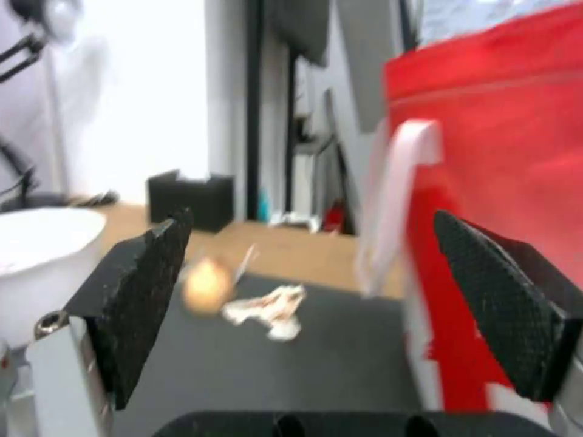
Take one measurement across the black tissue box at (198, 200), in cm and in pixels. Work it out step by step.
Physical size ~ 22.4 cm
Edges: (148, 195), (233, 205)
Size in pixels = sqrt((233 - 148)**2 + (205 - 195)**2) = 86 px
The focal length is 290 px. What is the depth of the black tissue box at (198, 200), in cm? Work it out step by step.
Depth = focal length * physical size / size in pixels = 290 * 22.4 / 86 = 75.5 cm
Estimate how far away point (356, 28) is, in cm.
169.9
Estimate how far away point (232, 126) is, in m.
1.015
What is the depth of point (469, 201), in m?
0.191
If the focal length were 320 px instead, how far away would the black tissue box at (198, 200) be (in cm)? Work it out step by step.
Depth = focal length * physical size / size in pixels = 320 * 22.4 / 86 = 83.3 cm
